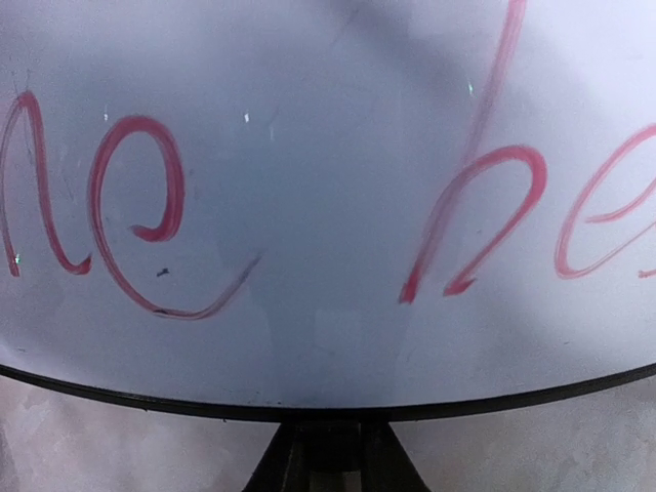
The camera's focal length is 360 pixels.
measured distance the surface at (48, 450) to the surface at (482, 362) ... 0.148 meters.
the surface at (486, 377) distance to camera ... 0.079 meters.
the surface at (323, 343)–the surface at (304, 446) distance ... 0.029 meters.
estimated depth of the surface at (323, 343) ... 0.075 meters.
dist the surface at (486, 377) to the surface at (386, 293) ... 0.037 meters.
